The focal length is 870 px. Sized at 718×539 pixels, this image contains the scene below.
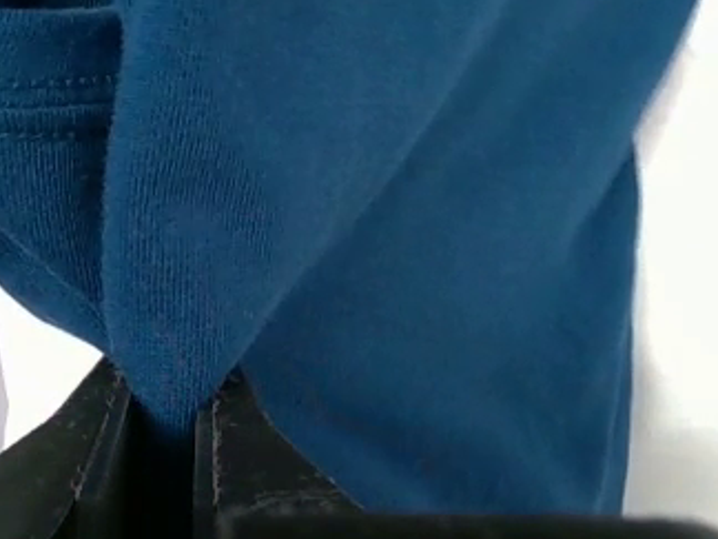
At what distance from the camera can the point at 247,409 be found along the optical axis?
0.370 feet

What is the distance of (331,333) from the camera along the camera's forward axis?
15.3cm

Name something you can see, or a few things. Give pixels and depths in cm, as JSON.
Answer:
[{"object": "soft navy-blue cotton t-shirt", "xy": [399, 112], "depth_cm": 14.7}]

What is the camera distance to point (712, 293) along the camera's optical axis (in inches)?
11.95

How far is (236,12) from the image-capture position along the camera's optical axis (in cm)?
11.5

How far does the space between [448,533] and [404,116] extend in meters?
0.12

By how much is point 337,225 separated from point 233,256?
26 mm

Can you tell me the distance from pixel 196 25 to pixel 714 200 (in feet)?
0.77

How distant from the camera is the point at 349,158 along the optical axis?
0.447ft

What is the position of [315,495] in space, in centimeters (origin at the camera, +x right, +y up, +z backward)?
(-0.4, -2.2, -8.5)

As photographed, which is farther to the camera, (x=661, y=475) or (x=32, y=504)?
(x=661, y=475)

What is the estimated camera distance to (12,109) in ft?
0.37

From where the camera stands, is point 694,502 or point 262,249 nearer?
point 262,249

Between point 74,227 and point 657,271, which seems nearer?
point 74,227

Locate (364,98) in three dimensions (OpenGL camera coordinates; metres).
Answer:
(0.001, 0.027, -0.138)

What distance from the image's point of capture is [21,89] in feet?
0.36

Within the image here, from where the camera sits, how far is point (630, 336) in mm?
306

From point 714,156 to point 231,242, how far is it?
0.23m
